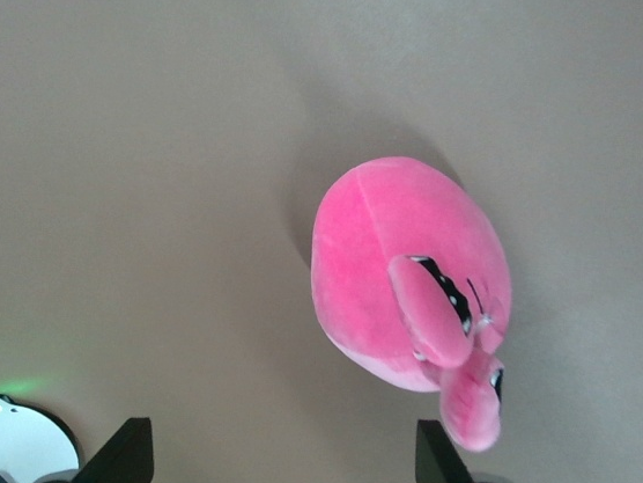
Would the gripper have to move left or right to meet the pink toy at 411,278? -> Should be right.
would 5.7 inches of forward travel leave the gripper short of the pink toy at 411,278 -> no
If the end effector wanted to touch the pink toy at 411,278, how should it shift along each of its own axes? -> You'd move 2.3 inches right, 2.2 inches up and 2.6 inches forward.
